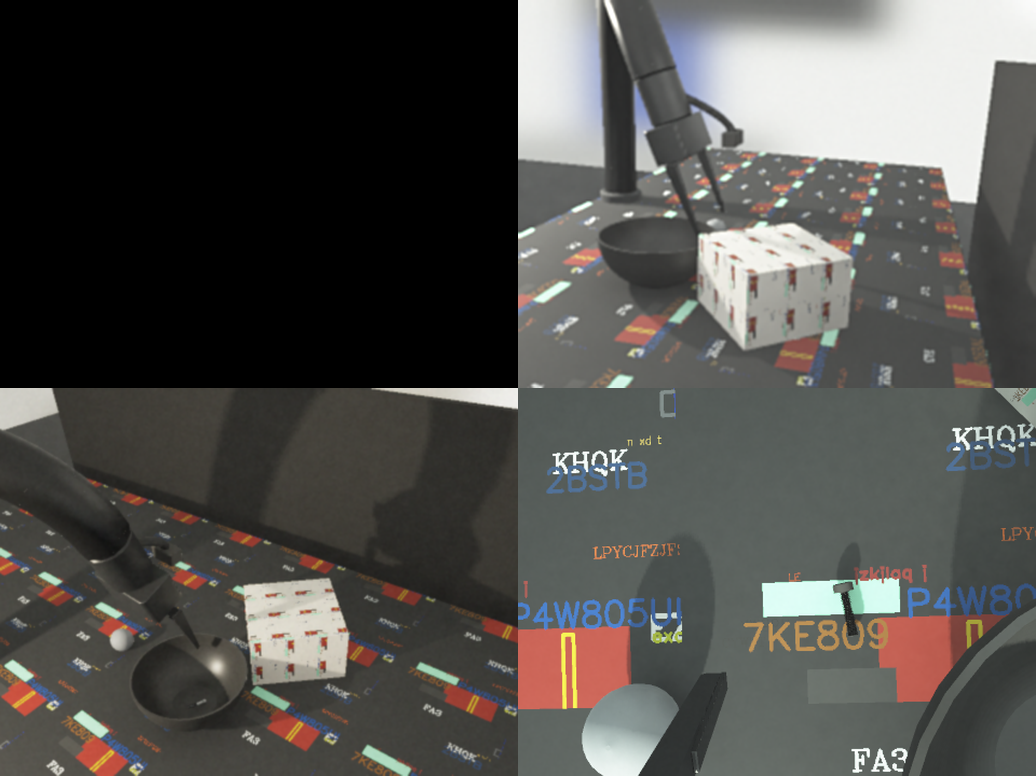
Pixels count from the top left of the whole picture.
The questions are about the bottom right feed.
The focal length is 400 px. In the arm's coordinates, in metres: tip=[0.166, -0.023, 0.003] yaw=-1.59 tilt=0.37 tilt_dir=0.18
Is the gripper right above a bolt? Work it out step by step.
Bolt: pixel (846, 606)
Going straight down, the gripper lands at: (877, 646)
Error right in the image ≈ -0.014 m
Error up in the image ≈ 0.019 m
Image right, in the arm's axes = (cos(yaw), sin(yaw)) = (cos(-1.59), sin(-1.59)) = (-0.019, -1.000)
Image up, in the arm's axes = (-sin(yaw), cos(yaw)) = (1.000, -0.019)
Move = error right × image right + error up × image up = -0.014 × (-0.019, -1.000) + 0.019 × (1.000, -0.019) = (0.019, 0.014) m
Goal = tip + move = (0.166, -0.023) + (0.019, 0.014) = (0.185, -0.009) m
Distance to move = √(0.019² + 0.014²) = 0.024 m
Lined up (within 0.02 m)? 0.024 ≥ 0.02, so no
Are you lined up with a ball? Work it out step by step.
Ball: pixel (627, 729)
Going straight down, the gripper lands at: (877, 646)
Error right in the image ≈ -0.101 m
Error up in the image ≈ -0.028 m
Image right, in the arm's axes = (cos(yaw), sin(yaw)) = (cos(-1.59), sin(-1.59)) = (-0.019, -1.000)
Image up, in the arm's axes = (-sin(yaw), cos(yaw)) = (1.000, -0.019)
Move = error right × image right + error up × image up = -0.101 × (-0.019, -1.000) + (-0.028) × (1.000, -0.019) = (-0.026, 0.102) m
Goal = tip + move = (0.166, -0.023) + (-0.026, 0.102) = (0.140, 0.079) m
Distance to move = √((-0.026)² + 0.102²) = 0.105 m
Lined up (within 0.02 m)? 0.105 ≥ 0.02, so no
